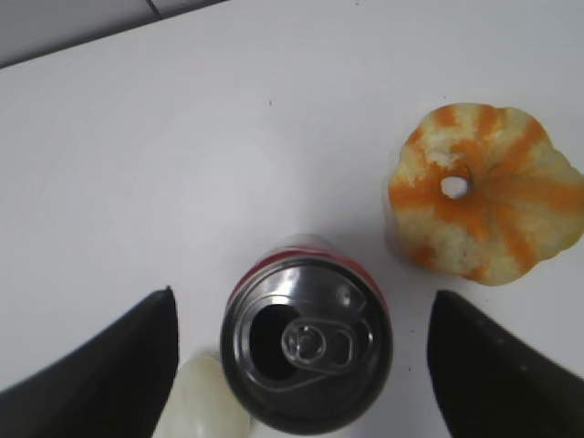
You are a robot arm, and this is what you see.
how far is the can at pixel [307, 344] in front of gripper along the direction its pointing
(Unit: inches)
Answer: 0.5 in
